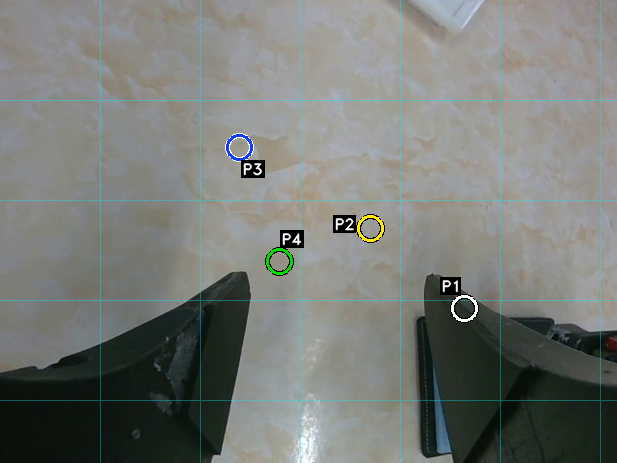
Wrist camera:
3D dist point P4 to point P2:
8.3 cm
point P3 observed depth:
30.8 cm
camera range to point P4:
30.1 cm
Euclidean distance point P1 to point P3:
23.7 cm
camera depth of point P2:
33.5 cm
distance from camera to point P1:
10.5 cm
